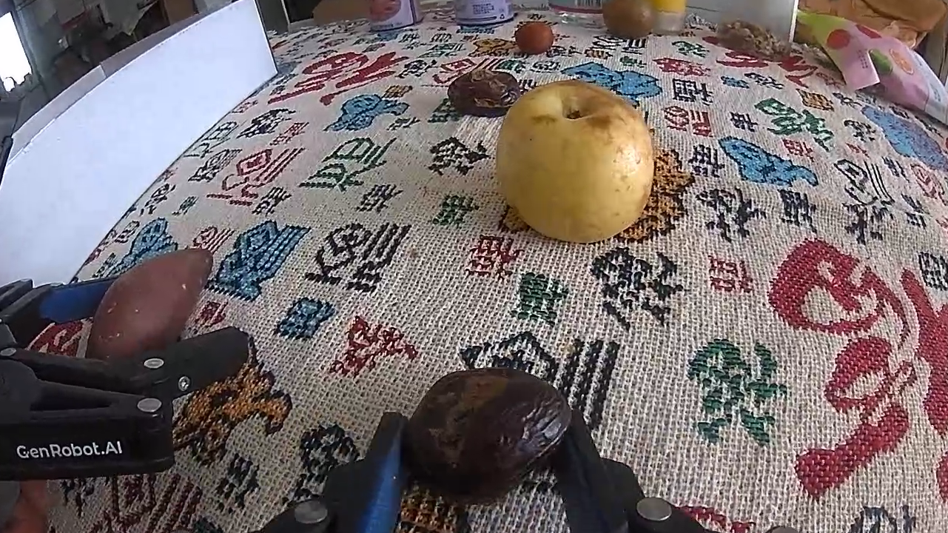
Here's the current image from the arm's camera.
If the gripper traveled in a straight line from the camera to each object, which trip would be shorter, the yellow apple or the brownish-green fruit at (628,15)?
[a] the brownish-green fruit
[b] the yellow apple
[b] the yellow apple
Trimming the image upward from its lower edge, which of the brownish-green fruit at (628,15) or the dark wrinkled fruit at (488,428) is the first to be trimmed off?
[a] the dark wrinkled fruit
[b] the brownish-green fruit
[a] the dark wrinkled fruit
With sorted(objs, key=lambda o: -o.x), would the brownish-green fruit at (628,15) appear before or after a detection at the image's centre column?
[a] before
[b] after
[a] before
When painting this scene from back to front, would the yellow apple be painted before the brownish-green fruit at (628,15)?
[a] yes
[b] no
[b] no
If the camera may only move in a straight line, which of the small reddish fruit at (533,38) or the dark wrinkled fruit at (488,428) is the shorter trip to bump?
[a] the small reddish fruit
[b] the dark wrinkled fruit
[b] the dark wrinkled fruit
